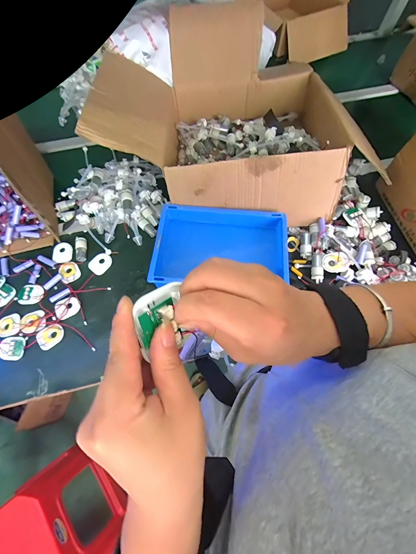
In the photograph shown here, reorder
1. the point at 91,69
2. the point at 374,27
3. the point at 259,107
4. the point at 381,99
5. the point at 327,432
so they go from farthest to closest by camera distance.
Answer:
the point at 374,27
the point at 381,99
the point at 259,107
the point at 91,69
the point at 327,432

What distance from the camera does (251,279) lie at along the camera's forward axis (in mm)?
145

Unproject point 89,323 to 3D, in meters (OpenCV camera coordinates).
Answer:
(-0.286, 0.113, 0.592)

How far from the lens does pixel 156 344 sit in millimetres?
152

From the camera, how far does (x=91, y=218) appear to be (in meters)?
0.715

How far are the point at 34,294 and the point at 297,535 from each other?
69.0 centimetres

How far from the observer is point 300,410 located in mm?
197

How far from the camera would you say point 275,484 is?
0.507ft

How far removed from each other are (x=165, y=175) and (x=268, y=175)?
0.241 m

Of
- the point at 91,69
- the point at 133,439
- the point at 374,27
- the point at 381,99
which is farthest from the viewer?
the point at 374,27

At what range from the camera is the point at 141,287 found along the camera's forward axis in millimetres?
633

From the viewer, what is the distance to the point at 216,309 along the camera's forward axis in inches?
5.43

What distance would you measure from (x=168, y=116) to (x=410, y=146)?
646 mm

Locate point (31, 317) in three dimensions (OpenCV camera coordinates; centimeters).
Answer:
(-42.7, 9.7, 59.0)

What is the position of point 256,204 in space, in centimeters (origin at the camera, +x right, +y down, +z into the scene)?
(12.2, -18.5, 63.8)

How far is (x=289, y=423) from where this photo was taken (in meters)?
0.192

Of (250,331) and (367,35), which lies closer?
(250,331)

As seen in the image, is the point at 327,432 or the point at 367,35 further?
the point at 367,35

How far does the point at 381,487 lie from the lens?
0.441 feet

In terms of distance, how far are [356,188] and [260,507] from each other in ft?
2.527

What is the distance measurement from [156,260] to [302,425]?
45.4 centimetres

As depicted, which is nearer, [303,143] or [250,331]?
[250,331]

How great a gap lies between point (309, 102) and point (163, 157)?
0.509 m
